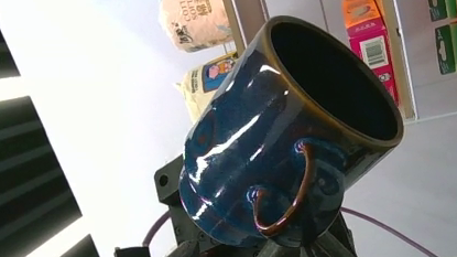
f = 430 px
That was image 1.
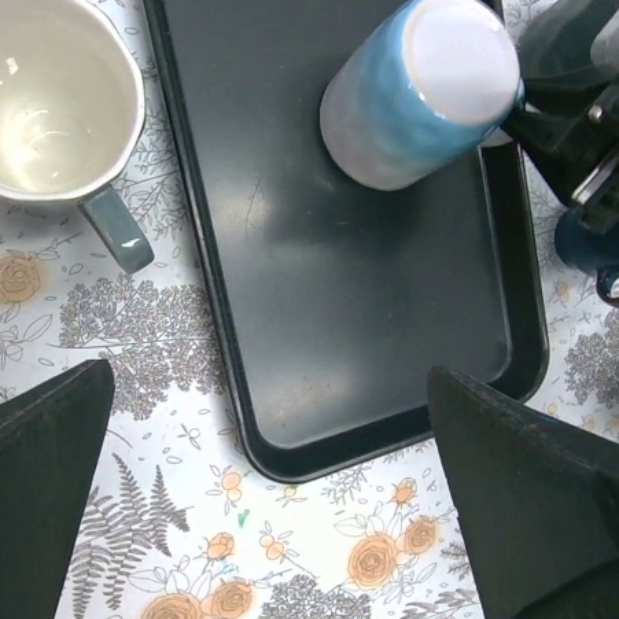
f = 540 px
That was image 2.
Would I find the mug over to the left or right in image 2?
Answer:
Left
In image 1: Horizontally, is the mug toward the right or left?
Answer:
Right
